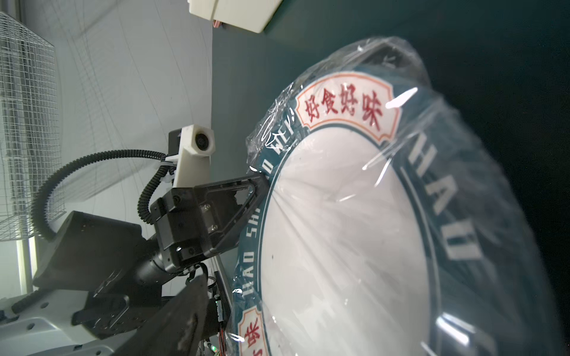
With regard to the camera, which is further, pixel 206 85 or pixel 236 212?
pixel 206 85

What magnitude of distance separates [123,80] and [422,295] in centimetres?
71.5

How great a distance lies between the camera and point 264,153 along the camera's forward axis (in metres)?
0.185

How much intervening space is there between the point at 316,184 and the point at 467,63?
86 millimetres

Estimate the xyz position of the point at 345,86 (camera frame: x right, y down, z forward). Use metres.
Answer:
(0.033, -0.046, 0.109)

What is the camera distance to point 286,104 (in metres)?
0.159

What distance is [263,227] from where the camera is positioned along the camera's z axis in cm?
17.5

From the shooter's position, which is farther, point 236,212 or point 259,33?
point 259,33

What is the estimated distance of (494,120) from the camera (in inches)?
2.63

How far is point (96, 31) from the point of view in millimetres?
496

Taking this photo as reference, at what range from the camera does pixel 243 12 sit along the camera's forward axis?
21.7 cm

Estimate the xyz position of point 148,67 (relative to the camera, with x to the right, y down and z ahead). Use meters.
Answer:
(-0.367, -0.273, 0.536)

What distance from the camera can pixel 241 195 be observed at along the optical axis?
0.630ft

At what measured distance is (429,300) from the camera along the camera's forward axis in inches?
2.73

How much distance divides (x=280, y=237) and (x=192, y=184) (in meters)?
0.108

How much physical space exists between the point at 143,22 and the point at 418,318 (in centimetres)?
73.6

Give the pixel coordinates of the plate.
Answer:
(339, 246)
